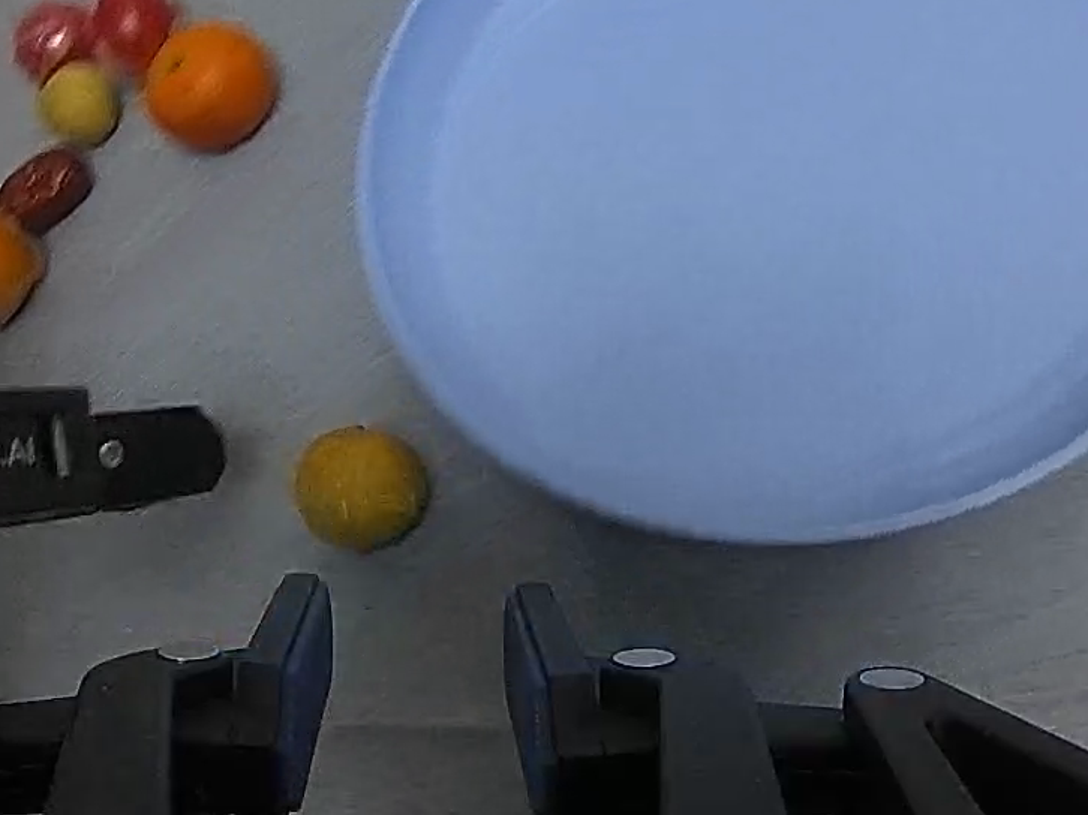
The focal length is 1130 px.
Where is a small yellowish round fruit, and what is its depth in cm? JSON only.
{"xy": [357, 480], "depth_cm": 22.9}
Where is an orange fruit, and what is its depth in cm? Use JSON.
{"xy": [207, 81], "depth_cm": 30.2}
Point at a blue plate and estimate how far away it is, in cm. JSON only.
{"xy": [816, 155], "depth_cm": 23.1}
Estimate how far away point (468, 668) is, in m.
0.220
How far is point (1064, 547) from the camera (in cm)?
17.7
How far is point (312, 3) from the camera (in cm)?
33.3
